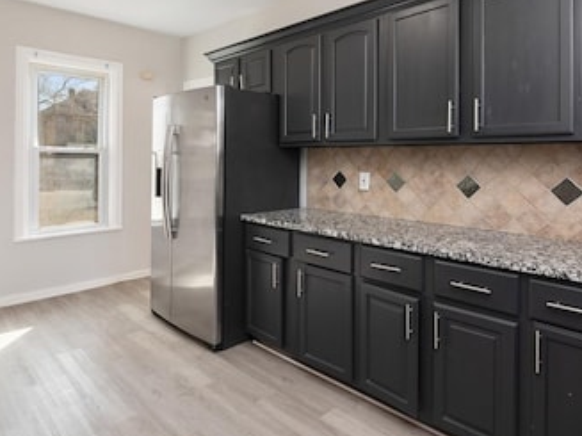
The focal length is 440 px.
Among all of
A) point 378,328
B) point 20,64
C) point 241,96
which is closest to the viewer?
point 378,328

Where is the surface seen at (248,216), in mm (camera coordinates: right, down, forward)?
(-307, -36, 3126)

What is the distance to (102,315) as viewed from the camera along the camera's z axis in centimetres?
368

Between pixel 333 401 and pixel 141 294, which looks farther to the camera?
pixel 141 294

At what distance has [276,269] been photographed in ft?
9.61

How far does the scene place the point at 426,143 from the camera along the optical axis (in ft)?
7.85

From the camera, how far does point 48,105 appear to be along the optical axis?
12.7 ft

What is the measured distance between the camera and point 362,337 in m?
2.48

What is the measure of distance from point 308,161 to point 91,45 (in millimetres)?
2411

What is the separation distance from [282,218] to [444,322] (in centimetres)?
130

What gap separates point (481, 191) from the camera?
2.54 meters

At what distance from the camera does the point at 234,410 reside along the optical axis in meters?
2.45

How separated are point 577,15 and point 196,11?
306 cm

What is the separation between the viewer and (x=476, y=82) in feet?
7.04

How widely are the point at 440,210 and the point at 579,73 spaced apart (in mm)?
1107

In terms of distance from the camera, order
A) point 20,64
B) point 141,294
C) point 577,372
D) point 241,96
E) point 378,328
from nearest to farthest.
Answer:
point 577,372 < point 378,328 < point 241,96 < point 20,64 < point 141,294

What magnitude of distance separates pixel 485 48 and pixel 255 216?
70.7 inches

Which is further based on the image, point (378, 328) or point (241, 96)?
point (241, 96)

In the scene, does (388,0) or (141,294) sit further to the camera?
(141,294)

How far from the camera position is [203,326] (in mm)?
3176

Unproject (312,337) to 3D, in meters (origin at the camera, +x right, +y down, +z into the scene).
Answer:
(0.12, 0.69, 2.75)

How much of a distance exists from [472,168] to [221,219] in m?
1.62

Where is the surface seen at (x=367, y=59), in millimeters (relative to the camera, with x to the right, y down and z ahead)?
(466, -981, 2587)
